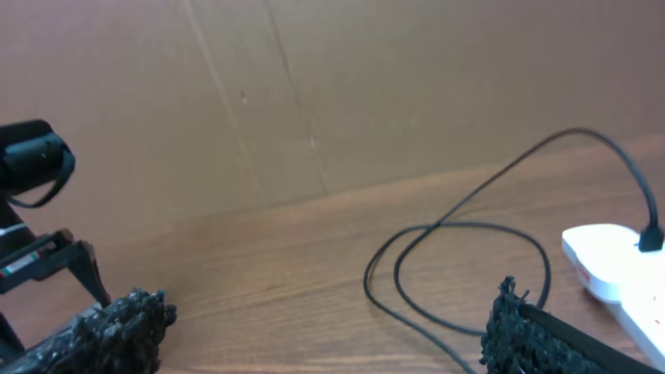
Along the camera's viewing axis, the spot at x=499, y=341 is 0.091 m out.
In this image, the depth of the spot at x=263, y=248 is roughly 0.572 m.
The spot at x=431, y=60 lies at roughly 0.554 m from the camera.
